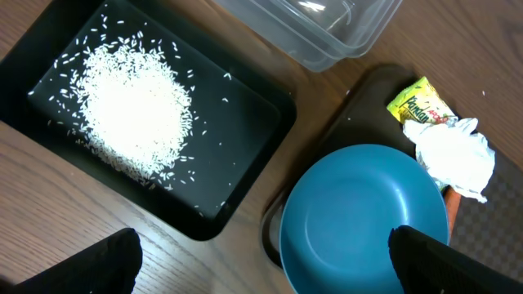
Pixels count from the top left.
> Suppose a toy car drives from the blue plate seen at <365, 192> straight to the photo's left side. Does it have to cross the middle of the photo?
yes
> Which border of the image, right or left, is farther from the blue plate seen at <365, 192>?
left
